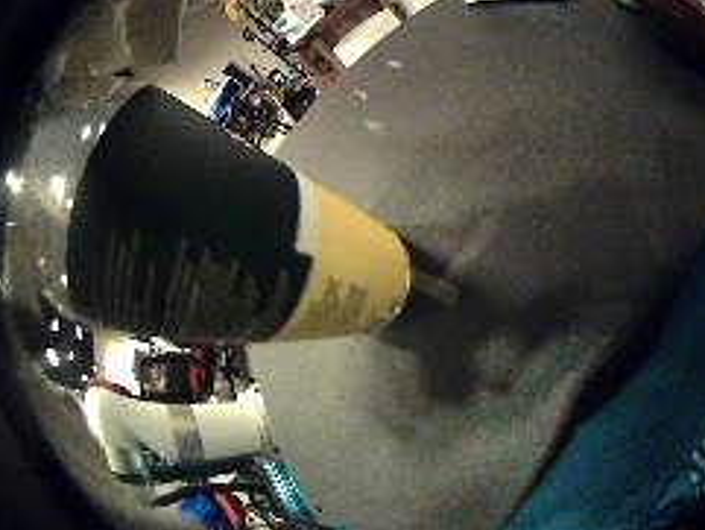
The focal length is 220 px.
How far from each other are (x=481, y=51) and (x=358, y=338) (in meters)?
0.305

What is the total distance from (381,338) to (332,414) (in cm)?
8.2

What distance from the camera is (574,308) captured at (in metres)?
0.072

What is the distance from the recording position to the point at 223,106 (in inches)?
126.29

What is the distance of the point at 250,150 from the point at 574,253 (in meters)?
0.152

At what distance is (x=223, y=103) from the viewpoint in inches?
125.28

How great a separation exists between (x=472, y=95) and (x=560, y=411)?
0.235 metres

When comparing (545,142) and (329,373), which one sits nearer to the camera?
(545,142)

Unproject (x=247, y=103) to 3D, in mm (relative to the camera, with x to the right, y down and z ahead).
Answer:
(-2106, -2852, 3292)

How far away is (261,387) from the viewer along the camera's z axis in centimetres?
23.7

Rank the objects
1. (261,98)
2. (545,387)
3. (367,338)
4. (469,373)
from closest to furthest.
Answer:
(545,387)
(469,373)
(367,338)
(261,98)

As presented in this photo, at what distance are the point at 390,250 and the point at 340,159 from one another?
0.526 feet

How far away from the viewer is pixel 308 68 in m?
0.836

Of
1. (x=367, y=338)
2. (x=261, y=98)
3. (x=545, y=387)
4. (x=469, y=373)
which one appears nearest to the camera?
(x=545, y=387)

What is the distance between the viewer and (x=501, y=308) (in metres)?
0.098

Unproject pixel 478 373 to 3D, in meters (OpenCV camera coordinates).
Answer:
(0.064, 0.060, 0.099)

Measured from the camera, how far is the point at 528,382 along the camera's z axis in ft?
0.264

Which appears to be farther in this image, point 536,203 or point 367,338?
point 367,338

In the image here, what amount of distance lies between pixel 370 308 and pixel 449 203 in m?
0.086

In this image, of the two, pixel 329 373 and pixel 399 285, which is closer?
pixel 399 285

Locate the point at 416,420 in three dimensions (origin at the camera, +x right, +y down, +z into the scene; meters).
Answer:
(0.035, 0.097, 0.116)

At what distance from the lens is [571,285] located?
74 mm

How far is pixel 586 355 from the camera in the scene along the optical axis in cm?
6.3
